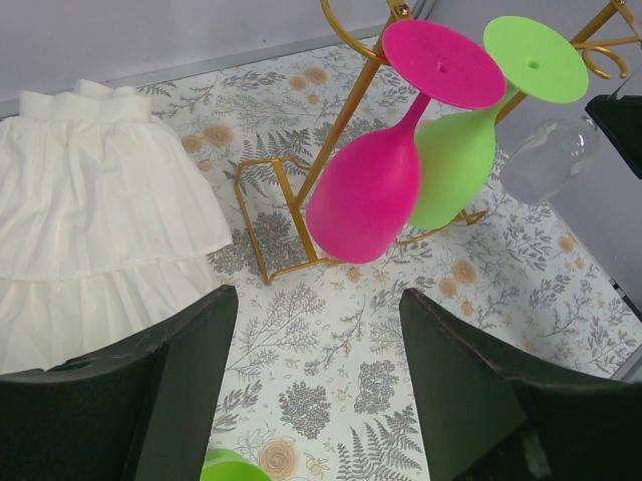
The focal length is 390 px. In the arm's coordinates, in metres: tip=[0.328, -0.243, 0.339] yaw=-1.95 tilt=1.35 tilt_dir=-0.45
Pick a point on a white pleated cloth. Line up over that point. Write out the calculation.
White pleated cloth: pixel (112, 219)
Going straight down, the gripper lands at: (234, 390)
Gap right in the image ≈ -0.148 m
Gap up in the image ≈ 0.162 m
Image right, in the arm's axes = (cos(yaw), sin(yaw)) = (cos(-1.95), sin(-1.95)) = (-0.370, -0.929)
Image up, in the arm's axes = (-sin(yaw), cos(yaw)) = (0.929, -0.370)
Move = gap right × image right + gap up × image up = -0.148 × (-0.370, -0.929) + 0.162 × (0.929, -0.370) = (0.205, 0.078) m
Goal = tip + move = (0.328, -0.243) + (0.205, 0.078) = (0.533, -0.165) m
Distance to move = √(0.205² + 0.078²) = 0.219 m
Lined up before moving (within 0.02 m)? 0.219 ≥ 0.02, so no
